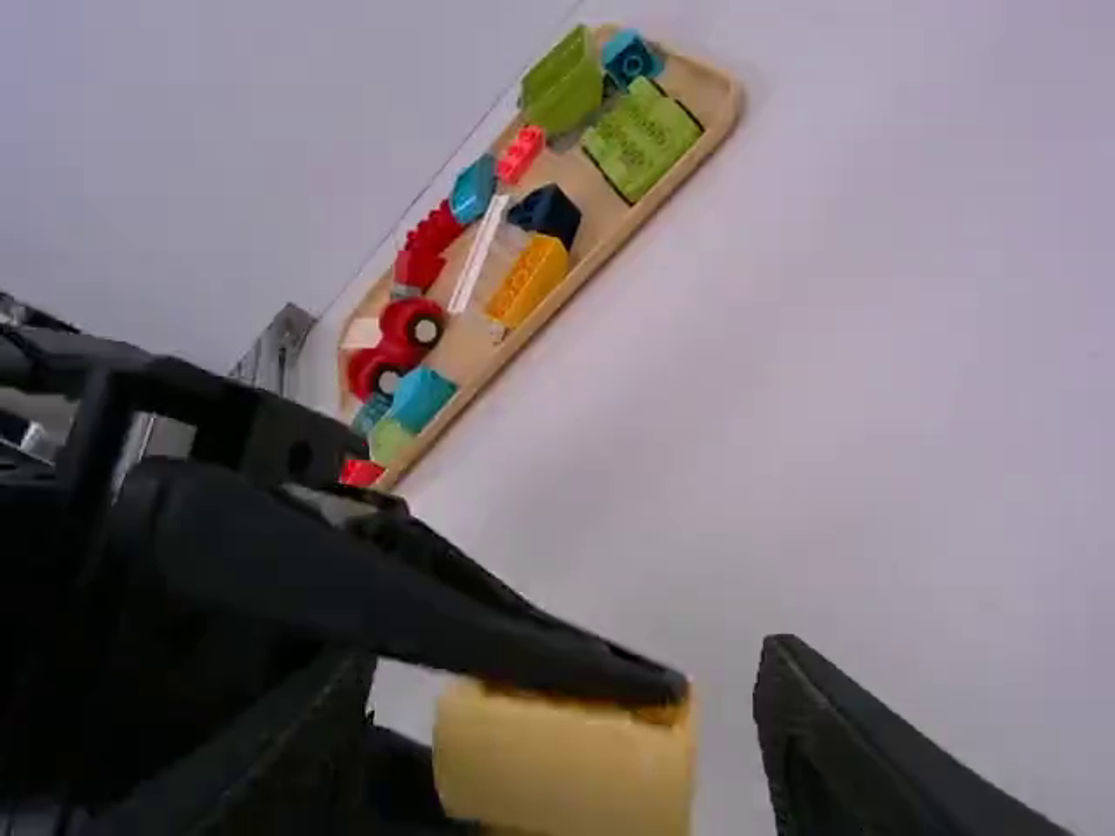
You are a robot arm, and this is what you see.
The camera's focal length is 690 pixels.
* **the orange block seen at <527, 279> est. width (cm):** 2.7
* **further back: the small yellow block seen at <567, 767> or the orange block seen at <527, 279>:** orange block
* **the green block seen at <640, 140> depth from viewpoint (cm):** 41.6
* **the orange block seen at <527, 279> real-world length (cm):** 6.2
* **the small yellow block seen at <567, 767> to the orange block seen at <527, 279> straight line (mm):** 369
